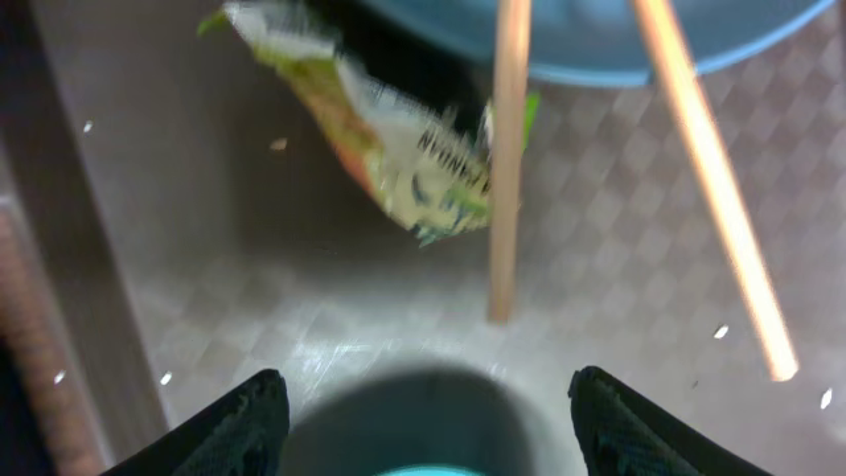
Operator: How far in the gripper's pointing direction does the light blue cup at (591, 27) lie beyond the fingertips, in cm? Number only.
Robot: 8.7
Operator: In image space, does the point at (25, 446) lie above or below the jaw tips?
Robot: below
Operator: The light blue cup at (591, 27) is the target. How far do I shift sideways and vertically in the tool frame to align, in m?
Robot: right by 0.055, then up by 0.073
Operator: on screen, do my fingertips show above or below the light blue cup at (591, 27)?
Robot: below
